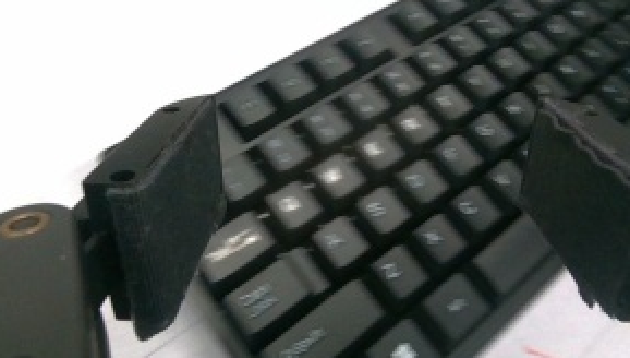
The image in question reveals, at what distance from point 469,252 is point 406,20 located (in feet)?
0.336

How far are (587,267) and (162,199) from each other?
0.081 m

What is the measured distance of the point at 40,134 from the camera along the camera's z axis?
183 millimetres

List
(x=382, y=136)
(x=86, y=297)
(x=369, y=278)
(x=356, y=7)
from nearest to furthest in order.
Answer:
(x=86, y=297), (x=369, y=278), (x=382, y=136), (x=356, y=7)

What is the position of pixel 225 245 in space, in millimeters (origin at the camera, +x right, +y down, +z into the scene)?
(-28, 21, 149)

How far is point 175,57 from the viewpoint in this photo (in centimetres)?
20.6

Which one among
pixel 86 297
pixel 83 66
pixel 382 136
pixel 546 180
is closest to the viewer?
pixel 86 297

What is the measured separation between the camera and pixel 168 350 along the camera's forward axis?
153 millimetres

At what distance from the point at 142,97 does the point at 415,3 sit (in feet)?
0.406

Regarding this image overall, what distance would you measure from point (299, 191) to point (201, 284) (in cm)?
4.3

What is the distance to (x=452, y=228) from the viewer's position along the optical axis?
16.1cm

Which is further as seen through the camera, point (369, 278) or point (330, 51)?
point (330, 51)

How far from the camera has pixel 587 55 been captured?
8.02 inches

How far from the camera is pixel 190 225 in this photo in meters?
0.097

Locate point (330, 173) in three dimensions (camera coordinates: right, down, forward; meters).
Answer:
(0.005, -0.002, 0.164)

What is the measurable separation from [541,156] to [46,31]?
0.663 feet

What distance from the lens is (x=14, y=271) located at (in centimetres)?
6.6

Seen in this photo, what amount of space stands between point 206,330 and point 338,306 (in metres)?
0.046

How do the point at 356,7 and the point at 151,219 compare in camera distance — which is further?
the point at 356,7

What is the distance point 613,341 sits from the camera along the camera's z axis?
0.167 metres

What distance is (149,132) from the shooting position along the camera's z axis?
9.3 cm

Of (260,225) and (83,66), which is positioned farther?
(83,66)

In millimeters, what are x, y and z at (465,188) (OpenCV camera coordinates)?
(56, 4, 174)
